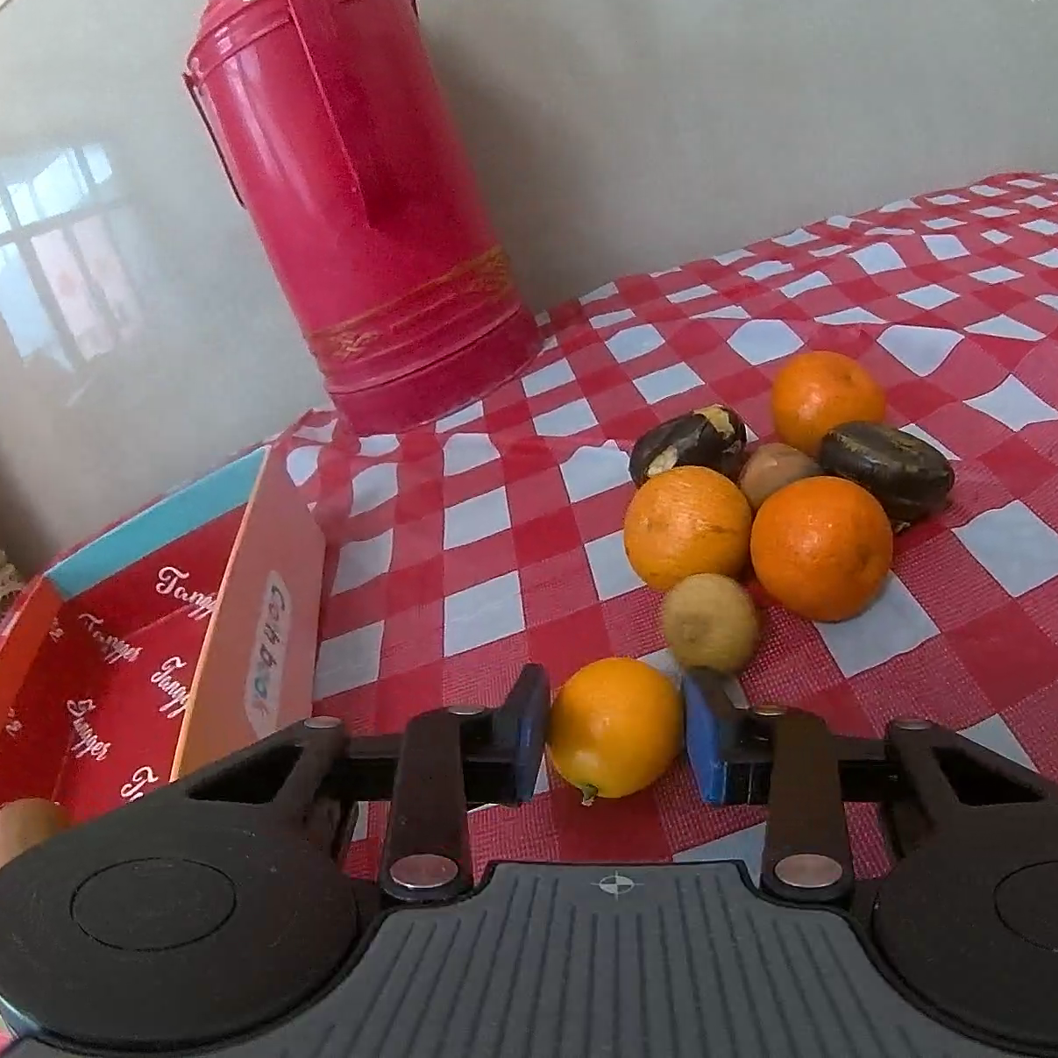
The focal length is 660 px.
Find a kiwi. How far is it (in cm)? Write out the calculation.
Position in the image: (712, 622)
Endpoints: (660, 616), (760, 631)
Apparent size = √((760 − 660)² + (631 − 616)²) = 101 px
Physical size ≈ 2.6 cm
Distance = focal length × physical size ÷ apparent size = 660 × 2.6 ÷ 101 = 17.0 cm
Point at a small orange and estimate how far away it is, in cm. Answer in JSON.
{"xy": [614, 724], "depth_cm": 13.2}
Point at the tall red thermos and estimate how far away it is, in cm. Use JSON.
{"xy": [353, 173], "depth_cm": 27.5}
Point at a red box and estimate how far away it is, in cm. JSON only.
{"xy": [118, 664], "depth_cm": 26.3}
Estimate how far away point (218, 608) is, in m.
0.165
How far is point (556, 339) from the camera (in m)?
0.424
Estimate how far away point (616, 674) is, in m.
0.139
